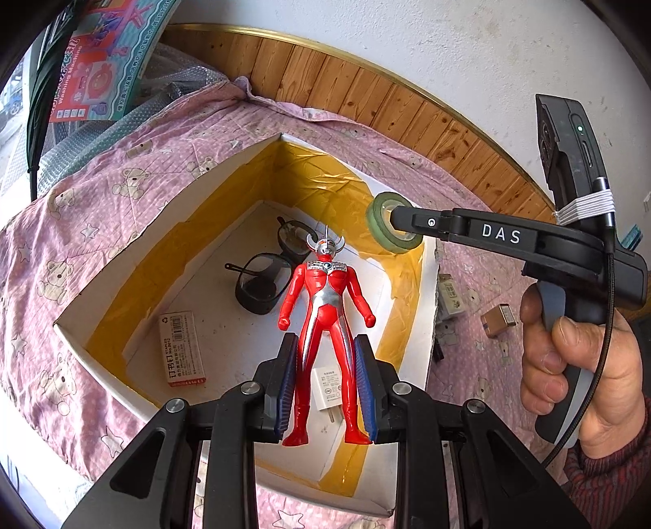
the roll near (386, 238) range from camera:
171 mm
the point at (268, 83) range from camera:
523 mm
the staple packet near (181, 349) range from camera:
195 mm
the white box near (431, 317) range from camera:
186 mm
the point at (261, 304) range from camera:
256 mm
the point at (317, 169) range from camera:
290 mm
